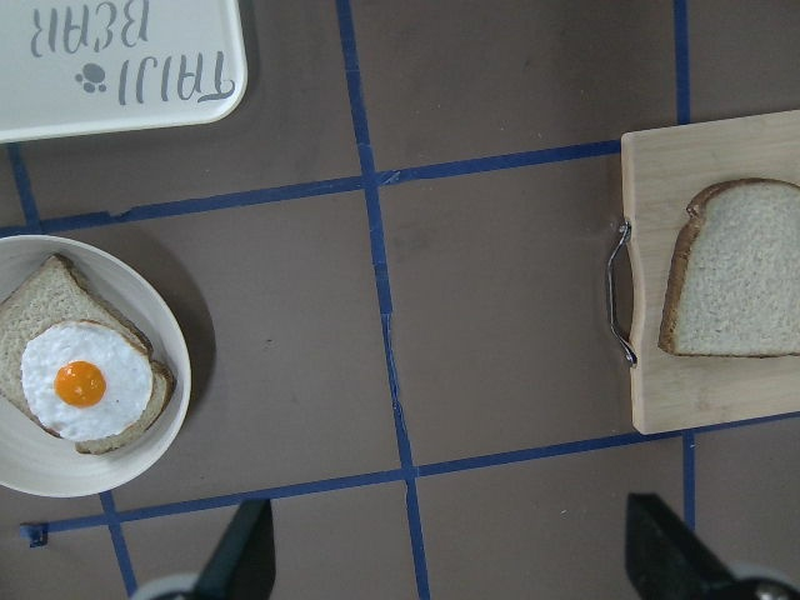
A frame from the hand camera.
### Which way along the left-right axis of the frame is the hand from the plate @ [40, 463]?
Right

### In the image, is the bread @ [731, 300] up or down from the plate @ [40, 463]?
Up

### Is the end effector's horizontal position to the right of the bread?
No

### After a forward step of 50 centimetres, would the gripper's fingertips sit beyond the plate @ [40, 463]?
Yes

